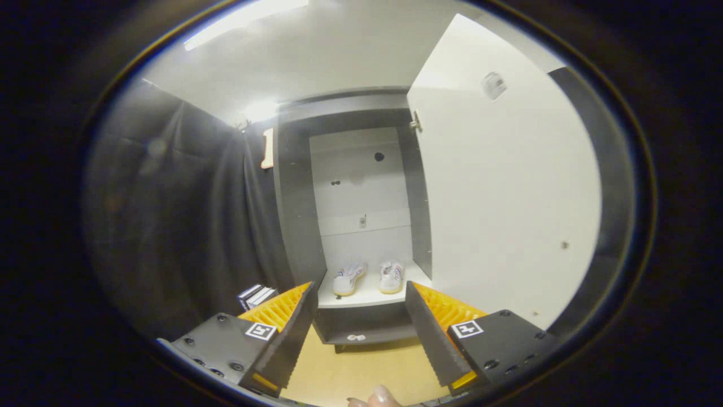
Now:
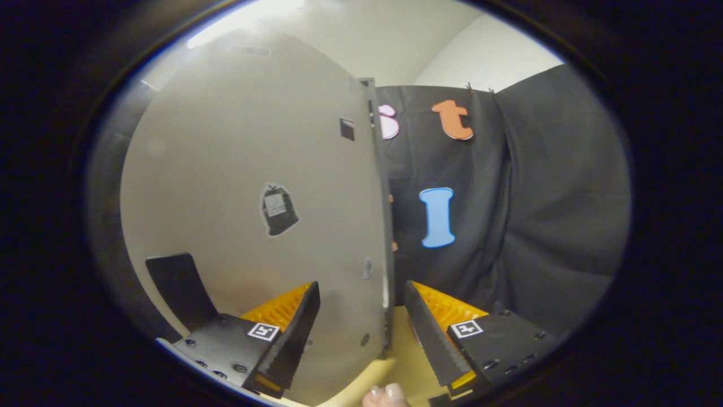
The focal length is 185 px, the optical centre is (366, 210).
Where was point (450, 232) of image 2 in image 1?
hidden
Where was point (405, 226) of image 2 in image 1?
hidden
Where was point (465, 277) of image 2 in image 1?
hidden
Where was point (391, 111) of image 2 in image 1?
hidden
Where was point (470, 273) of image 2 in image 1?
hidden
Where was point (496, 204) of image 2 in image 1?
hidden
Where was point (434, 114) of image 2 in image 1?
hidden
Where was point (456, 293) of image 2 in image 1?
hidden
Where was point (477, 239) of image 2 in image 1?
hidden
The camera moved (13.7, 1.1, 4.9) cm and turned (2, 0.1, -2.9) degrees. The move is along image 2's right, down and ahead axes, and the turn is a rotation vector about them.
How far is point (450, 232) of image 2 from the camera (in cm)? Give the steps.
In image 1: hidden, so can't triangulate
Estimated depth ≈ 80.7 cm
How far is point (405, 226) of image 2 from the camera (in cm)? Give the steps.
In image 1: hidden, so can't triangulate
Estimated depth ≈ 84.4 cm
